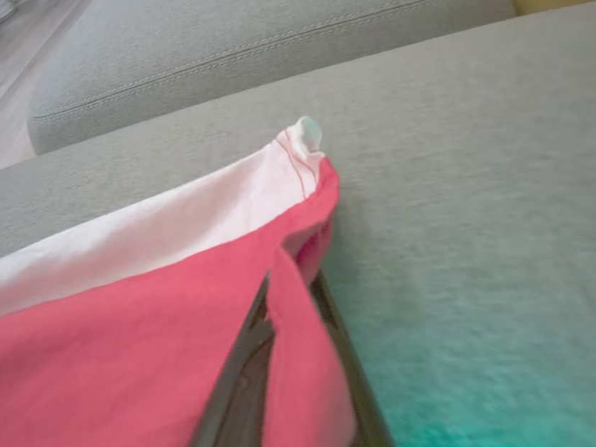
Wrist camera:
What's the depth to the spot at pixel <386, 263>? Measure in cm. Answer in a sentence.
=> The range from the camera to the spot at pixel <386, 263> is 11.3 cm.
Can you tell how far the spot at pixel <429, 125> is from the camera? Measure in cm. Answer in a sentence.
=> The spot at pixel <429, 125> lies at roughly 15.2 cm from the camera.
Looking at this photo, is the spot at pixel <559, 162> or the spot at pixel <499, 375> farther from where the picture was taken? Answer in a sentence.
=> For the spot at pixel <559, 162> versus the spot at pixel <499, 375>, the deeper object is the spot at pixel <559, 162>.
